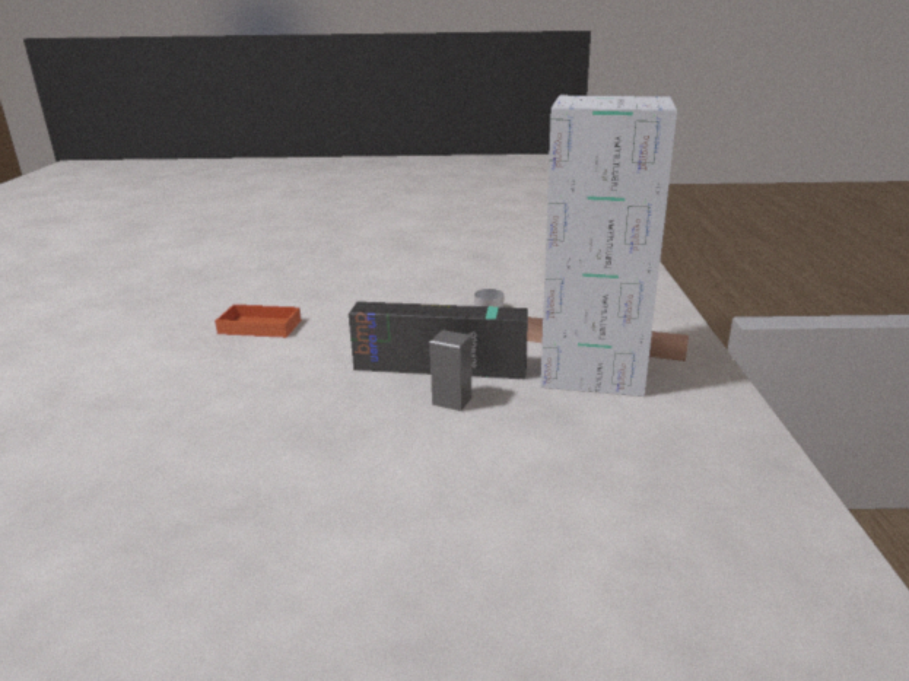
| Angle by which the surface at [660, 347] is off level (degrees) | 89° |
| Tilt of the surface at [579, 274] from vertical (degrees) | 0° |
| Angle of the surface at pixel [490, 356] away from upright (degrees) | 0° |
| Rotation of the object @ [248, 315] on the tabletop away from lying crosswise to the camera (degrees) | 9° |
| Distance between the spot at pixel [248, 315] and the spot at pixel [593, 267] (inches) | 15 inches |
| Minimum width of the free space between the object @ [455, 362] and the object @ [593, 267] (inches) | 2 inches |
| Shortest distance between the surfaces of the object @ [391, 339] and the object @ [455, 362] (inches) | 1 inch |
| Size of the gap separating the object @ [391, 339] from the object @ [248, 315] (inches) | 3 inches |
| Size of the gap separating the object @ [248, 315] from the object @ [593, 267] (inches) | 10 inches |
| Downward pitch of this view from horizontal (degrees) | 26° |
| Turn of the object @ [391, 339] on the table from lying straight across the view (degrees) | 8° |
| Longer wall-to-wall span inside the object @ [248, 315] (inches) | 3 inches |
